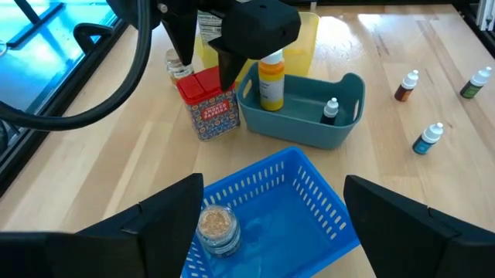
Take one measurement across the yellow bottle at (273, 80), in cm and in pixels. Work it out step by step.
Physical size ~ 3.3 cm
Edges: (259, 80), (284, 80)
Size in pixels = 284 - 259 = 25 px
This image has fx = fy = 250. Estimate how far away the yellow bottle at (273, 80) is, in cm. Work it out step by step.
Distance from the camera = focal length * physical size / size in pixels = 250 * 3.3 / 25 = 33.0 cm
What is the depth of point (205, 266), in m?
0.251
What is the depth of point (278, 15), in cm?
18.3
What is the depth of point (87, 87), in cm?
44.0
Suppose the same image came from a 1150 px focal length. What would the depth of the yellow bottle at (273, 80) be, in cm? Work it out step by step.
Distance from the camera = focal length * physical size / size in pixels = 1150 * 3.3 / 25 = 151.8 cm
